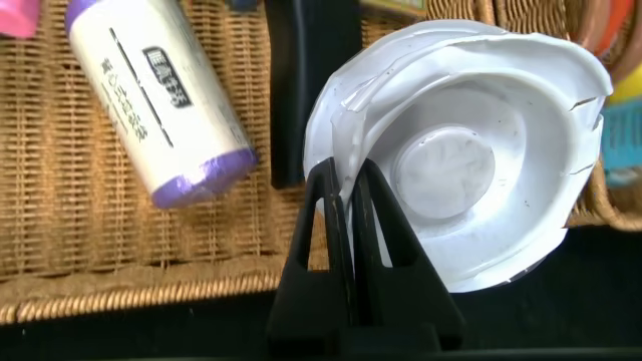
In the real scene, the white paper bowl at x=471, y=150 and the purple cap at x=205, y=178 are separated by 12.4 cm, point to point.
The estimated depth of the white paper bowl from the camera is 12.1 cm.
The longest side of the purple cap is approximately 6.0 cm.
